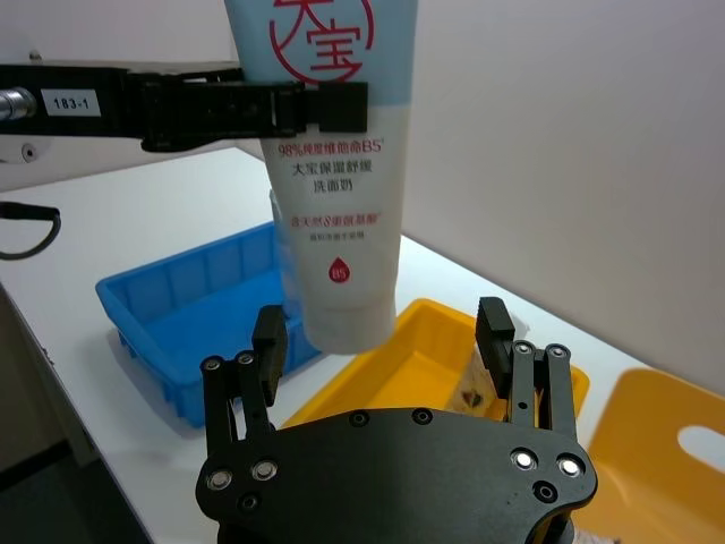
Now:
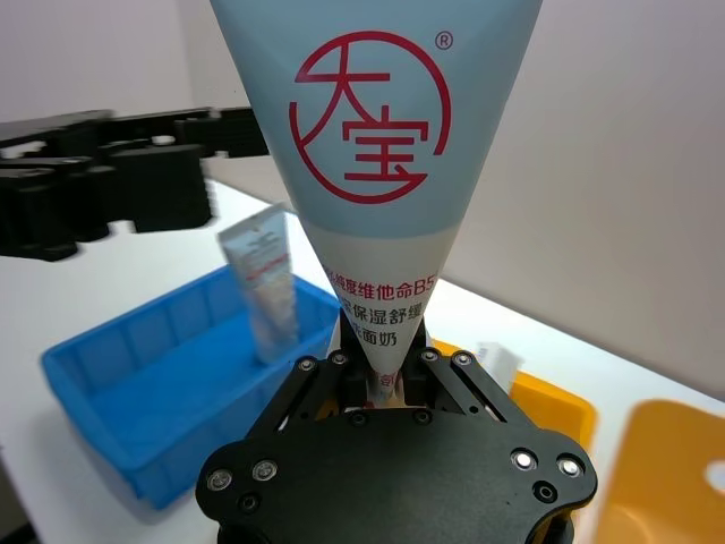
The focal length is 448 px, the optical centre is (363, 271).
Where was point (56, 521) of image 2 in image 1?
[106, 427]
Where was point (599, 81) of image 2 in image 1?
[625, 88]
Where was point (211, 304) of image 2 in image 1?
[244, 259]
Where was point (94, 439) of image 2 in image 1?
[149, 357]
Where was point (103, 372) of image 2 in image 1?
[146, 308]
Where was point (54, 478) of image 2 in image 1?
[103, 393]
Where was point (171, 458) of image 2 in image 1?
hidden
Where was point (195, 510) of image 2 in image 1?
hidden
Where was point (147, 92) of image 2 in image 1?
[190, 57]
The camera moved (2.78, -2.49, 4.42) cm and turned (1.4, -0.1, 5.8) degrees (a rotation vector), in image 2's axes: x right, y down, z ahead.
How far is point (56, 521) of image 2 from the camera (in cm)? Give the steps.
Match in image 1: (106, 427)
Lens distortion: small
With the camera's turn undone = (106, 427) rotated by (-1.4, 0.1, -5.8) degrees = (122, 465)
Parallax in x = 122 − 56 = 66 px
Pixels from centre = 122 − 363 = -241 px
Depth = (focal length × move right − pixels from centre × move ahead) ÷ parallax = (448 × 2.78 − (-241) × 4.42) ÷ 66 = (1245.44 − (-1065.22)) ÷ 66 = 2310.66 ÷ 66 = 35.0 cm
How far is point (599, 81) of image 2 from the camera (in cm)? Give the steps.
Match in image 1: (625, 88)
Lens distortion: small
With the camera's turn undone = (625, 88) rotated by (-1.4, 0.1, -5.8) degrees = (604, 75)
Parallax in y = 75 − 81 = -6 px, too small to triangulate
Depth ≈ 40.9 cm
